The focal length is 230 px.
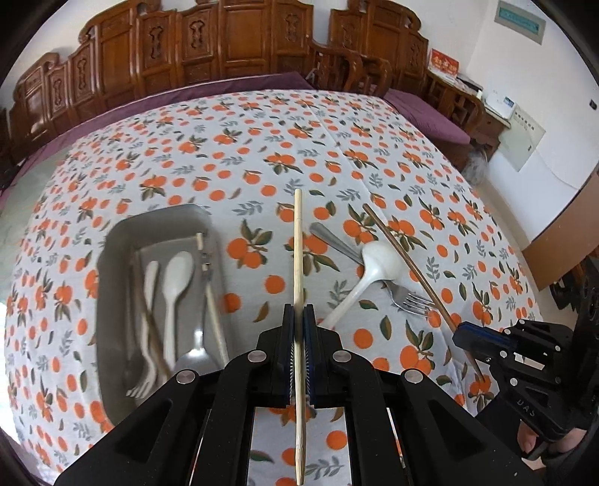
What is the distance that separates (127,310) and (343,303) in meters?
0.236

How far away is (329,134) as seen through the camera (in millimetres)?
411

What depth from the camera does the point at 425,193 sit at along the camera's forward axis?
354mm

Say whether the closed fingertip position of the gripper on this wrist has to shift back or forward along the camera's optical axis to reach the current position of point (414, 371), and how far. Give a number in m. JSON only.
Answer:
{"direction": "back", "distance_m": 0.063}

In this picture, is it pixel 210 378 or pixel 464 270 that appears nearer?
pixel 210 378

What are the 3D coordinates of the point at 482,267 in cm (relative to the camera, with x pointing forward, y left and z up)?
(28.5, -29.7, -2.1)

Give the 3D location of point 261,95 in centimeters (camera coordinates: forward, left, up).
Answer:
(50.3, 10.1, 42.4)

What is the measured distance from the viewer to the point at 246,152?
0.351 meters

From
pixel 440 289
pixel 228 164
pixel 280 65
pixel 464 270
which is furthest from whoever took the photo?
pixel 280 65

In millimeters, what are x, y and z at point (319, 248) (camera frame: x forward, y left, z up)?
(267, -23, 7)

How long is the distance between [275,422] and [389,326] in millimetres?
152

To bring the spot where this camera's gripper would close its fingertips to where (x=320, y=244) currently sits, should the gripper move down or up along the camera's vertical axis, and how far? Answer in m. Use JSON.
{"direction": "up", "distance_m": 0.046}

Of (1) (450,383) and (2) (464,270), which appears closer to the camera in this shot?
(1) (450,383)

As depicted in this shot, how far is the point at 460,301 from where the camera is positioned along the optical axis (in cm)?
24.9

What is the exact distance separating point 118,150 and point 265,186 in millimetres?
369

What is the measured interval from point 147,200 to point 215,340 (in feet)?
0.759

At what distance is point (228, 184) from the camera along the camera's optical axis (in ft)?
1.004

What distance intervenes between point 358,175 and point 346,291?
0.671 feet

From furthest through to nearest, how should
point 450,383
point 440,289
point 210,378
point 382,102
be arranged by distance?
1. point 382,102
2. point 440,289
3. point 450,383
4. point 210,378

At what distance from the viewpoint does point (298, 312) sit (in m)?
0.124

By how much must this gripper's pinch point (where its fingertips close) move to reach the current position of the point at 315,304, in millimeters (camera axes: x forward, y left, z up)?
(100, -17, -16)

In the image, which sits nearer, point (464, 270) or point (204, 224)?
point (204, 224)

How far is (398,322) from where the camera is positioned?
228 mm

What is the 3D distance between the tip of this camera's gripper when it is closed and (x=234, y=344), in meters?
0.105

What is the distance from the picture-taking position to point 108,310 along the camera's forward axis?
0.160 meters

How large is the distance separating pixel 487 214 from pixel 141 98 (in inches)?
58.49

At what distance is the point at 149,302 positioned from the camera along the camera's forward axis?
197mm
